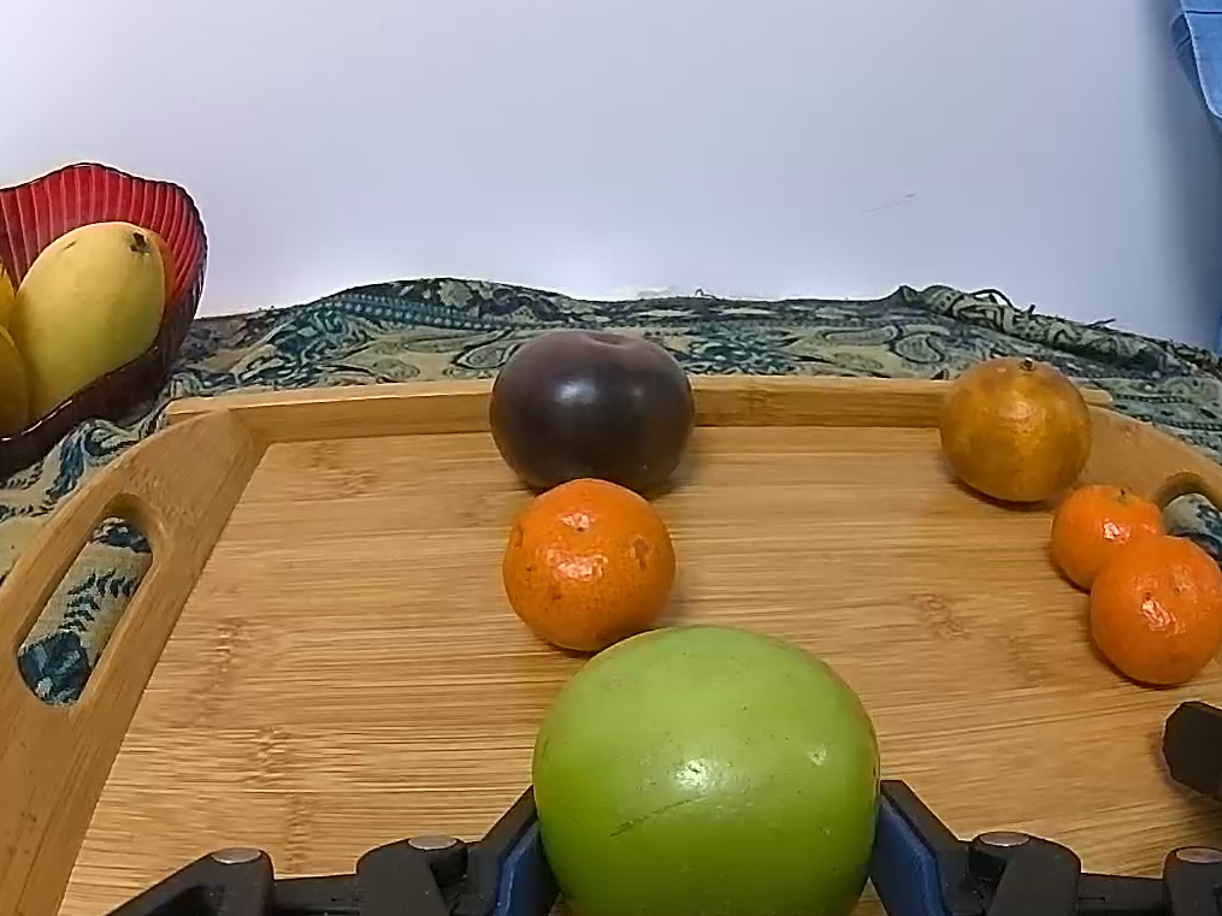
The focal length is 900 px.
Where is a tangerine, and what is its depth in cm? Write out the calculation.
Position in the image: (590, 554)
Opposite edges: (508, 600), (664, 528)
Size in pixels = √((664 - 508)² + (600 - 528)²) = 172 px
Physical size ≈ 4.1 cm
Depth = focal length · physical size / size in pixels = 900 · 4.1 / 172 = 21.5 cm
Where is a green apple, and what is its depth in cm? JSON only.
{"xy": [703, 766], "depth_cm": 11.7}
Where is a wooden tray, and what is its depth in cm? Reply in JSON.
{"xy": [316, 678], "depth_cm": 20.8}
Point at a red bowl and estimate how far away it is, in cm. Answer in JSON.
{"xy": [15, 222], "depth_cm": 38.1}
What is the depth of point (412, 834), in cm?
17.4
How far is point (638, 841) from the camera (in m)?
0.116
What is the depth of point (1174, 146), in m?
0.602
